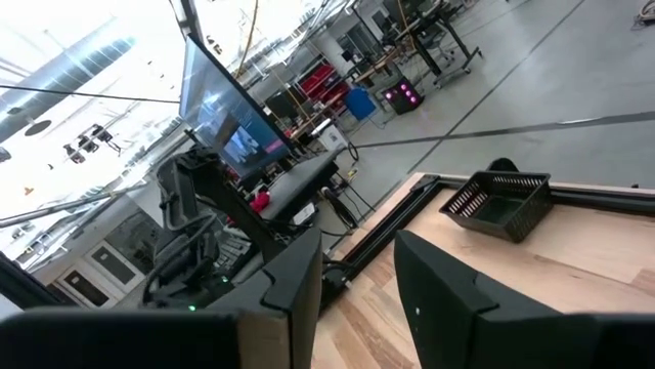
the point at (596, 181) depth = 1.7 meters
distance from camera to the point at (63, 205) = 4.1 meters
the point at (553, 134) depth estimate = 2.3 meters
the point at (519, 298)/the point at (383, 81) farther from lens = The point at (383, 81)
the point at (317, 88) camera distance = 5.2 meters
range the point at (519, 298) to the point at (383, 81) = 5.7 meters
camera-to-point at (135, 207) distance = 4.6 meters
